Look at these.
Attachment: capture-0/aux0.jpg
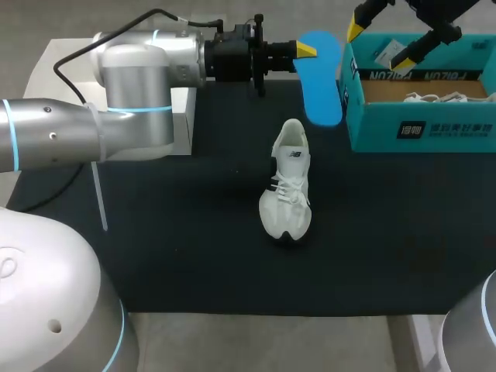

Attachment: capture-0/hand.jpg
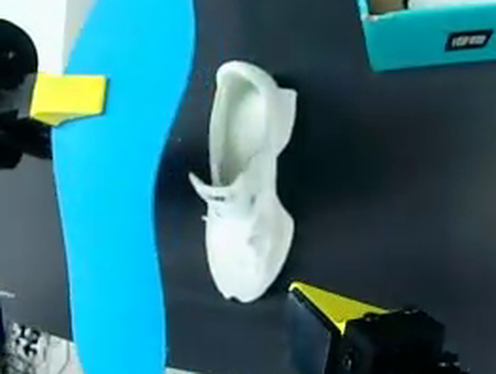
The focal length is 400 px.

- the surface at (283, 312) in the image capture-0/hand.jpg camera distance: 0.518 m
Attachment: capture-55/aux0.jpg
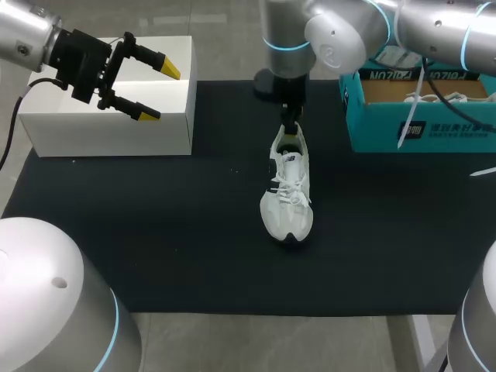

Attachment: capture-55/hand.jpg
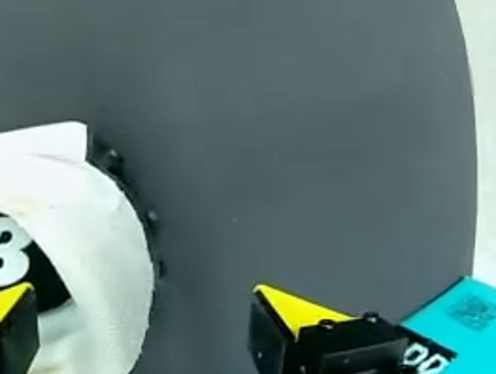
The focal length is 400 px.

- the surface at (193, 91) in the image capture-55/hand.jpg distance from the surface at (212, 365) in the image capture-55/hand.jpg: 0.164 m
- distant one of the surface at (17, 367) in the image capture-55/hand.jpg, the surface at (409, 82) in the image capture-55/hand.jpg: The surface at (409, 82) in the image capture-55/hand.jpg
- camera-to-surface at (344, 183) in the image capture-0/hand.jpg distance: 0.503 m
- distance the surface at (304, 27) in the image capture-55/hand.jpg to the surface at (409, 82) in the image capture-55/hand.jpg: 0.096 m
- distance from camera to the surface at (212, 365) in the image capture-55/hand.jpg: 0.233 m
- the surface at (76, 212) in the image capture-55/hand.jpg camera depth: 0.100 m
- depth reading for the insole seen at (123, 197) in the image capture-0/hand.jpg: 0.187 m
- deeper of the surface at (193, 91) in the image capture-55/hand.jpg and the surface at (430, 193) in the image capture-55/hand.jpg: The surface at (430, 193) in the image capture-55/hand.jpg
